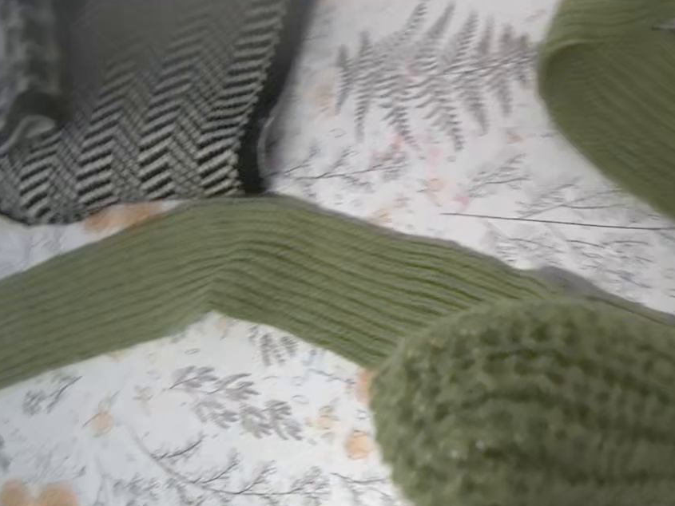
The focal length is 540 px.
<question>Find the distance between the spot at pixel [138, 504] and the camera. Use centimetres.</question>
<answer>42.6</answer>
<question>Of the spot at pixel [172, 446] and the spot at pixel [404, 296], which has the smaller depth?</question>
<answer>spot at pixel [404, 296]</answer>
<question>Estimate how far from the lens the spot at pixel [288, 464] is. Use centimetres.</question>
<answer>37.3</answer>
<question>The spot at pixel [286, 67] is how far from the camera, in centimetres?</question>
<answer>41.1</answer>
<question>I want to know how far the spot at pixel [69, 360] is from the camera. Use centimetres.</question>
<answer>46.9</answer>
<question>Between the spot at pixel [106, 104] and the spot at pixel [69, 360], what's the distance, in centimetres?</question>
<answer>17.7</answer>
<question>The spot at pixel [106, 104] — depth, in centimetres?</question>
<answer>42.2</answer>
<question>How far does the spot at pixel [404, 296] sit from the spot at pixel [288, 464], in centimetres?</question>
<answer>12.8</answer>
